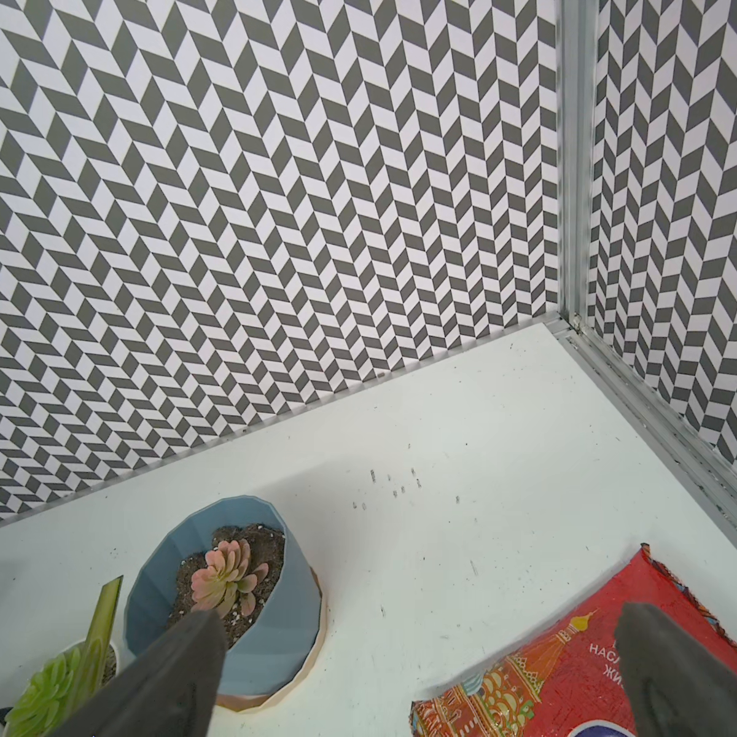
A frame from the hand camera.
What two moves in the plane normal to the approach direction would put the TCP in line with the green succulent at column 42, row 702? (Unit: cm) No need to be exact. Spell it out.
Answer: Left: twenty-seven centimetres, then down: twenty-five centimetres.
Hey, is the red snack bag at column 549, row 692 within 50 centimetres of your fingertips right now?
Answer: Yes.
Which way should I jog the tool to line it up with the pink succulent at column 222, row 581, left or right?
Answer: Left.
